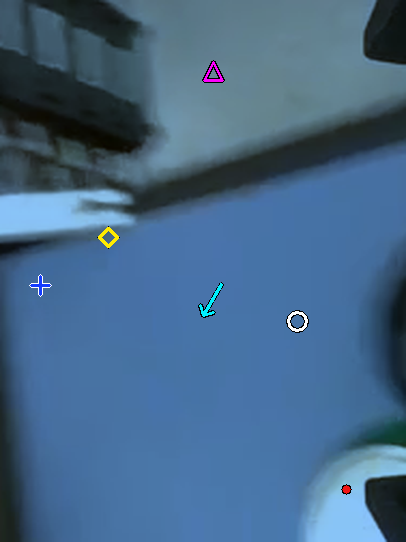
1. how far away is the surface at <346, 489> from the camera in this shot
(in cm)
I'd estimate 19.2 cm.
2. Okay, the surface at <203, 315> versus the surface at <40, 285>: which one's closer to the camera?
The closer one is the surface at <203, 315>.
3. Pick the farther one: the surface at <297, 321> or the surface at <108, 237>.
The surface at <108, 237> is more distant.
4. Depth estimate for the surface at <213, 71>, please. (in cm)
Maybe 131.9 cm.
